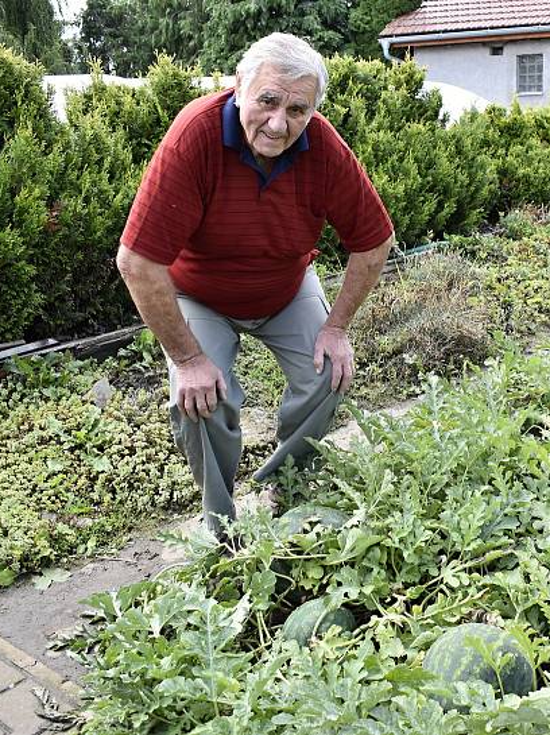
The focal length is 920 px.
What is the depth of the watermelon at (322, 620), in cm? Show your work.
Edges: (281, 633), (351, 611)
Physical size ≈ 21.1 cm
Size in the image = √((351 − 281)² + (633 − 611)²) = 73 px
Distance = focal length × physical size ÷ size in the image = 920 × 21.1 ÷ 73 = 265.9 cm
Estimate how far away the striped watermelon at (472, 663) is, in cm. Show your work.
Edges: (423, 658), (536, 679)
Physical size ≈ 29.2 cm
Size in the image = √((536 − 423)² + (679 − 658)²) = 115 px
Distance = focal length × physical size ÷ size in the image = 920 × 29.2 ÷ 115 = 233.6 cm
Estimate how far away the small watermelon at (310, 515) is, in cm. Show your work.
Edges: (279, 523), (349, 516)
Physical size ≈ 23.6 cm
Size in the image = √((349 − 279)² + (523 − 516)²) = 70 px
Distance = focal length × physical size ÷ size in the image = 920 × 23.6 ÷ 70 = 310.2 cm
